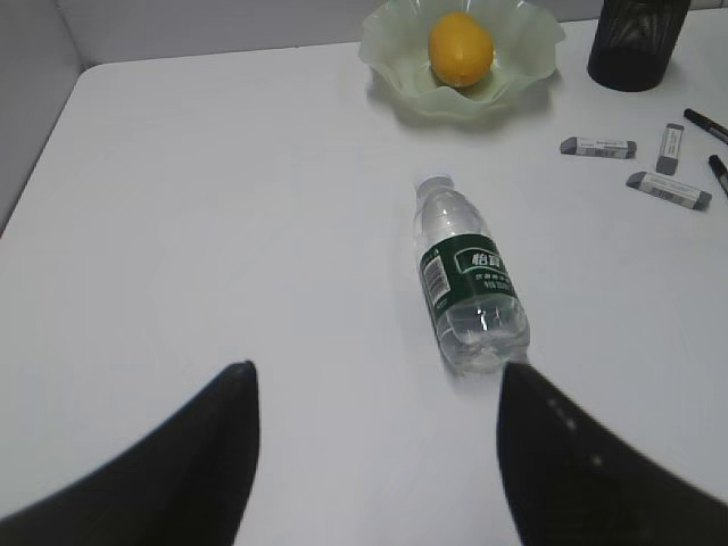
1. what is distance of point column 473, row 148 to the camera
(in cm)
54.6 centimetres
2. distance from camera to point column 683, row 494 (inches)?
2.8 inches
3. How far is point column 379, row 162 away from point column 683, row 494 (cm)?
48.2 centimetres
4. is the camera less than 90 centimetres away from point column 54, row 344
Yes
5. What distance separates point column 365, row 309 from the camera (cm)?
42.5 centimetres
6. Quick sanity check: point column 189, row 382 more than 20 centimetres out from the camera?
Yes
